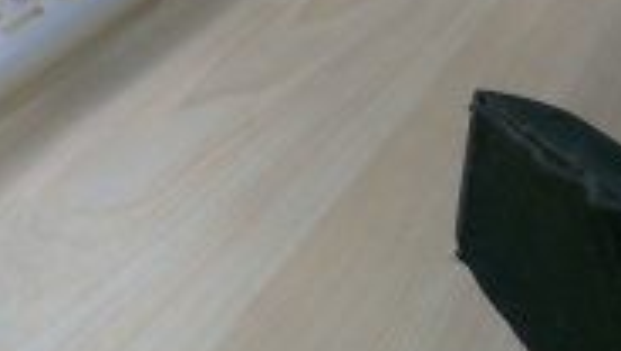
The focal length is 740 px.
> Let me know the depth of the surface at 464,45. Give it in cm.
37.7cm
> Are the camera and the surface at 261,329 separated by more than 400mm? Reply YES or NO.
NO
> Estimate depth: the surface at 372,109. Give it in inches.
12.9in
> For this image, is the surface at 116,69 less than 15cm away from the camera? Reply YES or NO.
NO
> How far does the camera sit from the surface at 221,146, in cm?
28.5cm
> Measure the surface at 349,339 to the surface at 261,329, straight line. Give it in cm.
3.0cm
